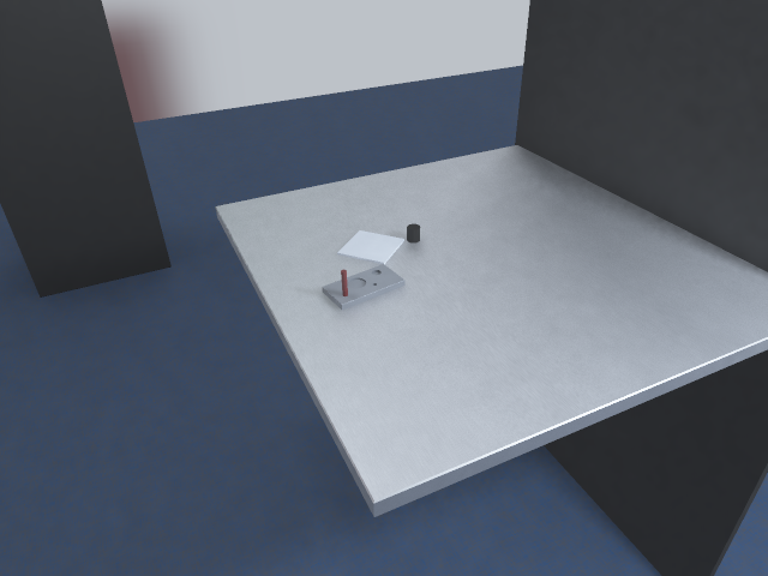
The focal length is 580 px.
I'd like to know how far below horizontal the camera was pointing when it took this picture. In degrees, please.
34°
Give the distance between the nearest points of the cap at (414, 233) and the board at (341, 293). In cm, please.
11 cm
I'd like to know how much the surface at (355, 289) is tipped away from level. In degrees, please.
6°
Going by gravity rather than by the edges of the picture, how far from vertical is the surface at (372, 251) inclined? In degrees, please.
90°
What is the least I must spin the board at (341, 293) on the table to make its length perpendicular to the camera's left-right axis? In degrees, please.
57°
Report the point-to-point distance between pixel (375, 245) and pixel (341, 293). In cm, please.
19 cm
